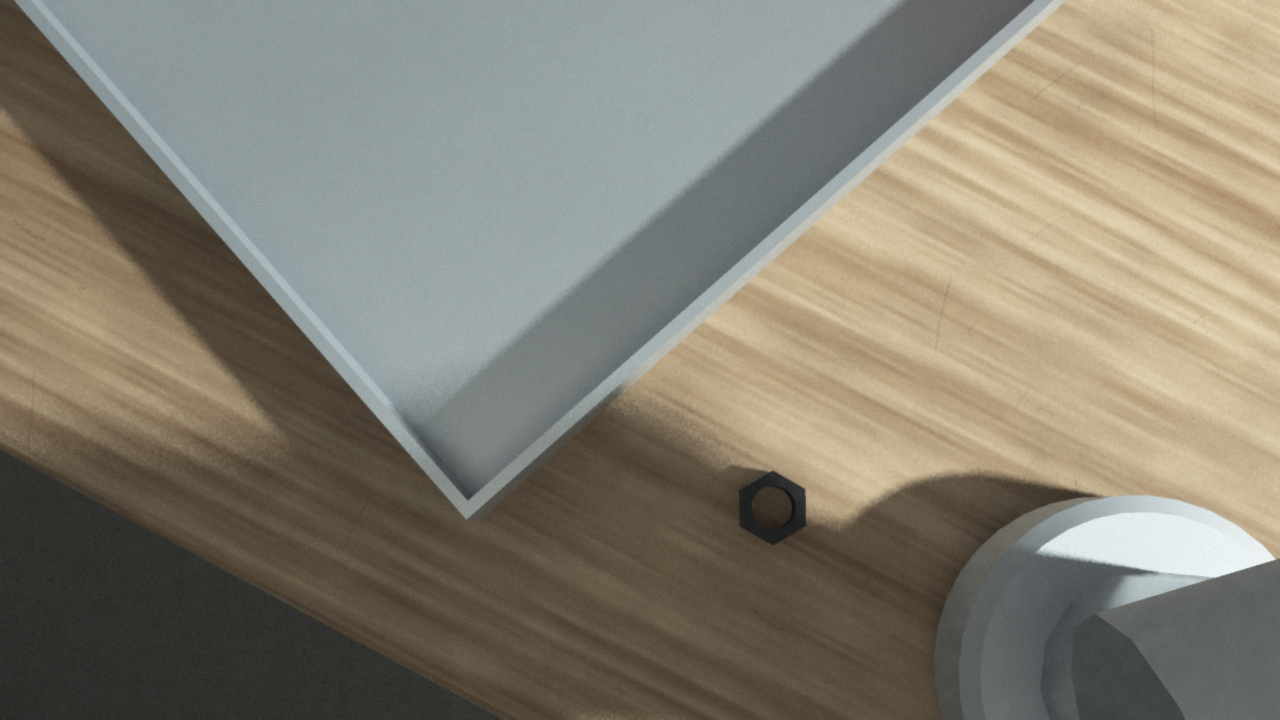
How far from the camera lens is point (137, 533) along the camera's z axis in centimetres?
97.1

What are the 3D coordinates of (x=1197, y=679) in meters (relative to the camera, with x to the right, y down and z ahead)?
(0.081, 0.046, 0.205)

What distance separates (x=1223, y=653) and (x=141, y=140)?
0.264 metres

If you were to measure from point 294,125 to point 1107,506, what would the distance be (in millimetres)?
224

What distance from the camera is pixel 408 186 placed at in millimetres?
366

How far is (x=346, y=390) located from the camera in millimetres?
363

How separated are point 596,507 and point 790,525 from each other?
49mm

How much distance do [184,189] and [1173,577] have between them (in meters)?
0.244

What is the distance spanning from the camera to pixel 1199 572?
0.324m

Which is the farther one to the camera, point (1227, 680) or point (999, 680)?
point (999, 680)

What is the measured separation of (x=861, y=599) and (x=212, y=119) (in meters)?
0.208

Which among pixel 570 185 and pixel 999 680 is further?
pixel 570 185

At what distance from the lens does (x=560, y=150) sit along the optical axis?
1.206 ft

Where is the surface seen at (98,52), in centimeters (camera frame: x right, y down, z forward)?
(-14.2, -8.1, 37.0)

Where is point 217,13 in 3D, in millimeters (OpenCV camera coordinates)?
(-111, -91, 371)

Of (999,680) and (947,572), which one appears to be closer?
(999,680)

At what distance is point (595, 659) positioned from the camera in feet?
1.167

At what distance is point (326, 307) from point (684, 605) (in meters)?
0.119

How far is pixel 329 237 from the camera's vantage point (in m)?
0.365

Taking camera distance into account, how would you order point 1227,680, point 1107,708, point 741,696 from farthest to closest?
point 741,696, point 1107,708, point 1227,680

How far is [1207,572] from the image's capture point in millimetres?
324

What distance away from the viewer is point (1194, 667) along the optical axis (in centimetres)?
20.7

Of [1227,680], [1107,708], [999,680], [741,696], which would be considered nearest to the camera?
[1227,680]
